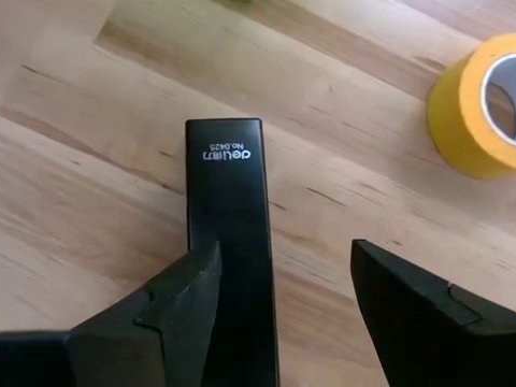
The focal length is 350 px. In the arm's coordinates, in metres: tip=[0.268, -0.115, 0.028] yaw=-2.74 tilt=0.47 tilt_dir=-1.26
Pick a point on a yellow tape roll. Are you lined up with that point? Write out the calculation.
Yellow tape roll: pixel (509, 102)
Spot straight below the gripper: (275, 247)
Error right in the image: about 0.119 m
Error up in the image: about 0.072 m
Image right, in the arm's axes = (cos(yaw), sin(yaw)) = (cos(-2.74), sin(-2.74)) = (-0.920, -0.391)
Image up, in the arm's axes = (-sin(yaw), cos(yaw)) = (0.391, -0.920)
Move = error right * image right + error up * image up = 0.119 * (-0.920, -0.391) + 0.072 * (0.391, -0.920) = (-0.081, -0.113) m
Goal = tip + move = (0.268, -0.115) + (-0.081, -0.113) = (0.187, -0.228) m
Distance to move = sqrt((-0.081)^2 + (-0.113)^2) = 0.139 m
Lined up (within 0.02 m)? 0.139 >= 0.02, so no
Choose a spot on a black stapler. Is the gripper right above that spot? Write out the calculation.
Black stapler: pixel (228, 215)
Spot straight below the gripper: (275, 247)
Error right in the image: about -0.020 m
Error up in the image: about 0.013 m
Image right, in the arm's axes = (cos(yaw), sin(yaw)) = (cos(-2.74), sin(-2.74)) = (-0.920, -0.391)
Image up, in the arm's axes = (-sin(yaw), cos(yaw)) = (0.391, -0.920)
Move = error right * image right + error up * image up = -0.020 * (-0.920, -0.391) + 0.013 * (0.391, -0.920) = (0.023, -0.004) m
Goal = tip + move = (0.268, -0.115) + (0.023, -0.004) = (0.291, -0.119) m
Distance to move = sqrt(0.023^2 + (-0.004)^2) = 0.023 m
Lined up (within 0.02 m)? 0.023 >= 0.02, so no
